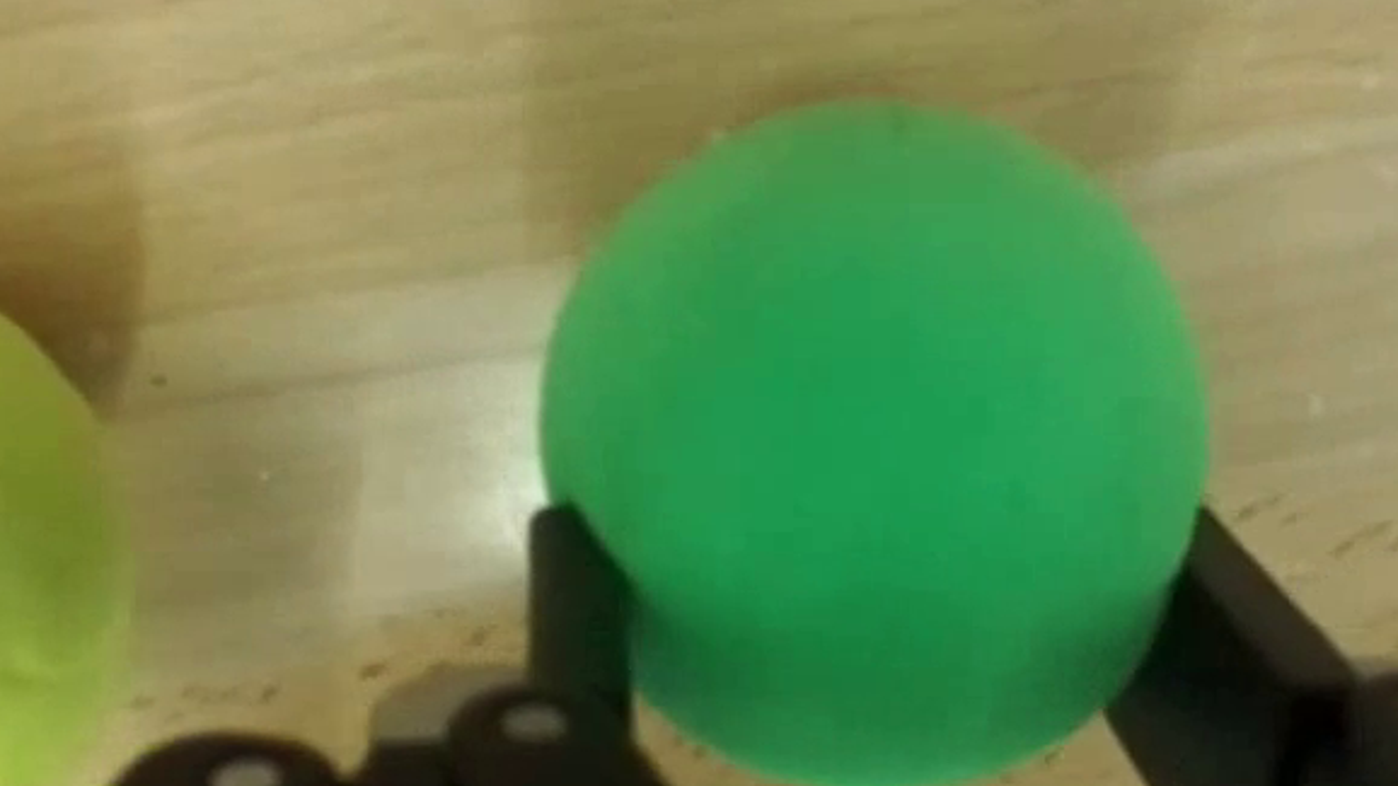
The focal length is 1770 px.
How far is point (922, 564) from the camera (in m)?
0.136
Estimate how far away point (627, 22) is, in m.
0.167
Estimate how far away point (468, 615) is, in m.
0.205
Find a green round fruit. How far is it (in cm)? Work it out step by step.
Pixel: (874, 405)
Edges: (622, 569), (1182, 304)
Size in the image = sqrt((1182 - 622)^2 + (569 - 304)^2) = 620 px
Real size ≈ 5.0 cm
Distance = focal length * real size / size in the image = 1770 * 5.0 / 620 = 14.3 cm
